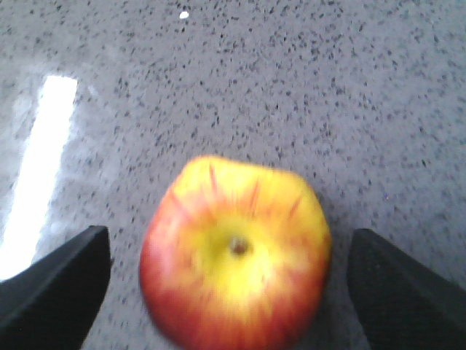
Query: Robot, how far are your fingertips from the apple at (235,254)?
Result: 0.2 inches
